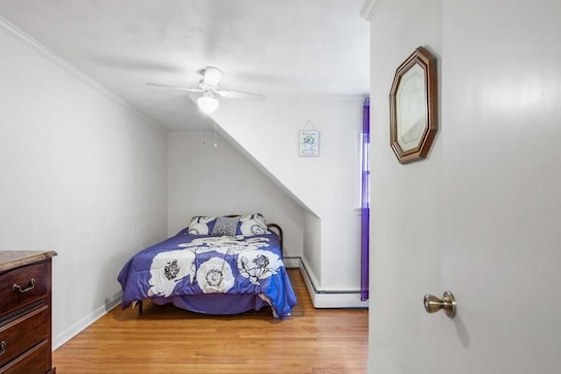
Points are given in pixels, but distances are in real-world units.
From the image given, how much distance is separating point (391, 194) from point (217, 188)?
13.0 feet

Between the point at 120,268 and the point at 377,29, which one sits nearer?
the point at 377,29

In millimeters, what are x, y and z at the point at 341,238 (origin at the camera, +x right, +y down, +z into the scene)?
(647, 552, 3249)

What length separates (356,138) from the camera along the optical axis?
130 inches

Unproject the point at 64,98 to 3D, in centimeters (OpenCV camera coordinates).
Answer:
(-177, -72, 248)

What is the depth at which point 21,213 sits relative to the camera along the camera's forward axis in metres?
2.03

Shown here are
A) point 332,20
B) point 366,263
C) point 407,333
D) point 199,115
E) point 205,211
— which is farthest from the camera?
point 205,211

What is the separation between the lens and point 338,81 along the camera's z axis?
287cm

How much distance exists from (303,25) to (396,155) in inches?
43.3

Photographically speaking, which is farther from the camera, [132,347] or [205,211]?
[205,211]

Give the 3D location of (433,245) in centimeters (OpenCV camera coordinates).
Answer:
(55, 21, 112)

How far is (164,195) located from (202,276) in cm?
247

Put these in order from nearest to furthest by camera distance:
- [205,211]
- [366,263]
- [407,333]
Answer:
[407,333], [366,263], [205,211]

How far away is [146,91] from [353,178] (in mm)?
2322

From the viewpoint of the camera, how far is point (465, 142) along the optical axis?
0.72 meters

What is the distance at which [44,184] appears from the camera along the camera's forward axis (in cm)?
225

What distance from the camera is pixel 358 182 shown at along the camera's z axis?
3.28m

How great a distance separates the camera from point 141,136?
398cm

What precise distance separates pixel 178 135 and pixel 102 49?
287cm

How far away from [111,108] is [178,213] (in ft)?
7.46

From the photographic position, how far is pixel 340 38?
2119 millimetres

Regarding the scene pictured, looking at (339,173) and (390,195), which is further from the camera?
(339,173)

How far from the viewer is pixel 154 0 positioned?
5.57 ft
